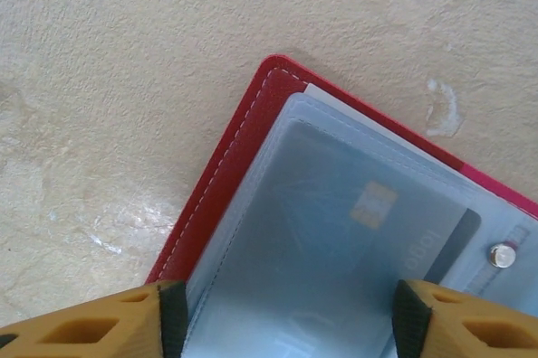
The Euclidean distance from the gripper fingertips to the small metal snap is 5.6 centimeters.
Depth-wise, along the approach, the gold chip lies in front of the fingers by 0.9 centimeters.
Relative to the gripper, the gold chip is on the right.
